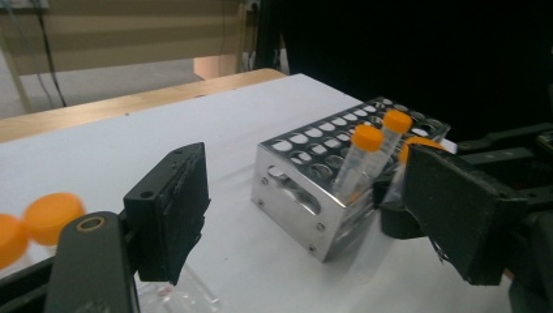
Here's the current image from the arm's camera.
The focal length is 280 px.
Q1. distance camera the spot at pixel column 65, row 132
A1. 14.0 in

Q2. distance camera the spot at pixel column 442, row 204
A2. 3.3 in

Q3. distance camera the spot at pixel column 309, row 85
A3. 23.8 in

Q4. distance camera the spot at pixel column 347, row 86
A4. 50.8 in

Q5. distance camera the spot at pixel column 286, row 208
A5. 10.5 in

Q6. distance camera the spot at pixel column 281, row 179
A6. 10.1 in

